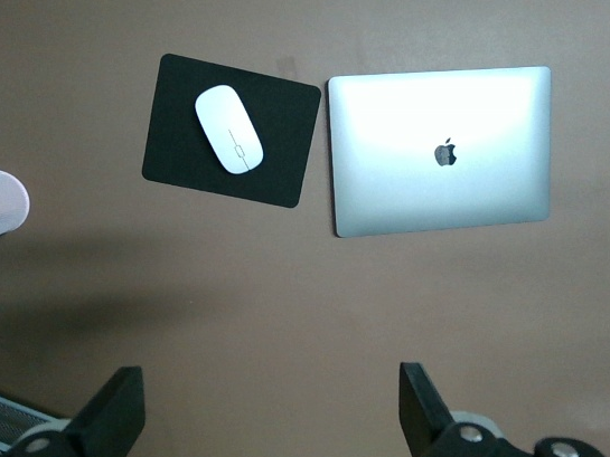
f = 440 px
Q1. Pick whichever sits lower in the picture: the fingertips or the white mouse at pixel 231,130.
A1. In the picture, the fingertips appear lower than the white mouse at pixel 231,130.

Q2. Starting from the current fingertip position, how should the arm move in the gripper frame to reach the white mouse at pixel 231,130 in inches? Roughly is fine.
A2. 3 inches to the left, 5 inches up and 15 inches forward, relative to the hand.

